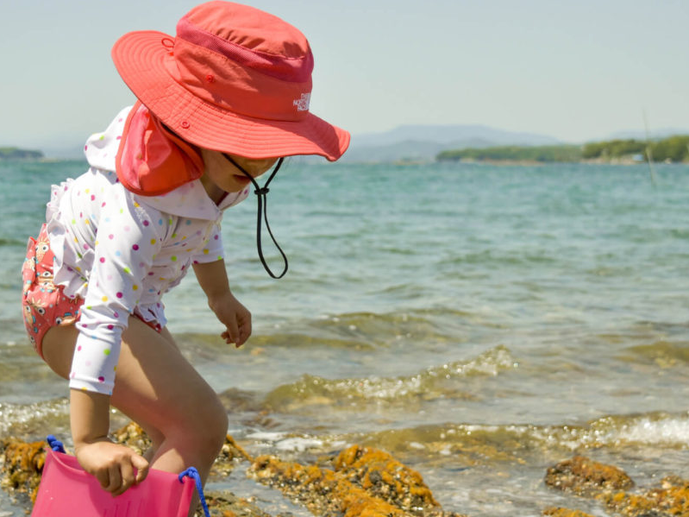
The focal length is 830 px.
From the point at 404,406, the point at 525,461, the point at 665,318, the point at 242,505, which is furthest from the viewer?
the point at 665,318

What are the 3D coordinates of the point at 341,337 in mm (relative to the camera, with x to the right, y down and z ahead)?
(-25, 584, 6228)

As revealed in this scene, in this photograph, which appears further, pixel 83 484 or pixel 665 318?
pixel 665 318

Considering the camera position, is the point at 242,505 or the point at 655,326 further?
the point at 655,326

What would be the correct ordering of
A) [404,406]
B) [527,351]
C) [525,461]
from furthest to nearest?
1. [527,351]
2. [404,406]
3. [525,461]

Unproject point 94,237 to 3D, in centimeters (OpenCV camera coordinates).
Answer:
(-60, -5, 203)

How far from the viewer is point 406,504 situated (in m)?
2.96

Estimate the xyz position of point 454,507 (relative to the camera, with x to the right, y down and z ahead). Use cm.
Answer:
(42, 95, 318)

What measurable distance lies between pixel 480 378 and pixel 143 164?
12.1 ft

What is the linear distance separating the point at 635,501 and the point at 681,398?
1.89 meters

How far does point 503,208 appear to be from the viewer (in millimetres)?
20893

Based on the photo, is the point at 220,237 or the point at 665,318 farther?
the point at 665,318

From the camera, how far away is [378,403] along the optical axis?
15.4ft

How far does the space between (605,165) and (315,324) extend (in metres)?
72.4

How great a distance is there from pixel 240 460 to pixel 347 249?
768 cm

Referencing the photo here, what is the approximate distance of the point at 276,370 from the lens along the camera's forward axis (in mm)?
5299

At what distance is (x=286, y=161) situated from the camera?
227cm

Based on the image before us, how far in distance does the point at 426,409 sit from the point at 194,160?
2996 mm

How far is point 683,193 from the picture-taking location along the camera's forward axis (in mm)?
27965

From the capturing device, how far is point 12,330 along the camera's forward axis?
19.4 feet

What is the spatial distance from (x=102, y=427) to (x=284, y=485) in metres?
1.53

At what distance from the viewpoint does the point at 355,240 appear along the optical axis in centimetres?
1229

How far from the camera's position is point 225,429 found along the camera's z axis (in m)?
2.04
